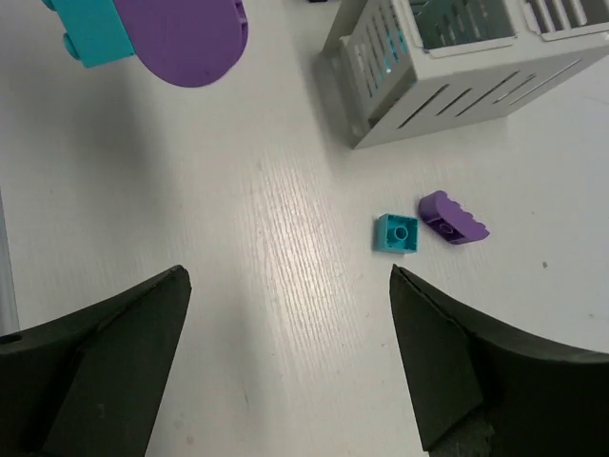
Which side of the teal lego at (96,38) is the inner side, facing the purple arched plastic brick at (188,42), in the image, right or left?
right
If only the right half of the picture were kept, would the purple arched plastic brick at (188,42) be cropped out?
yes
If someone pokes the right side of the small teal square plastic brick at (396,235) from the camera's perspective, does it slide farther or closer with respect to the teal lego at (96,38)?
closer
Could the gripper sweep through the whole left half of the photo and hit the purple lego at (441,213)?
no
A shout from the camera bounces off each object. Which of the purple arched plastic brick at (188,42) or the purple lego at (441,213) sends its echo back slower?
the purple lego
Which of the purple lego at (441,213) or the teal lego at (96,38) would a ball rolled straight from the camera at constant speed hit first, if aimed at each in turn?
the teal lego
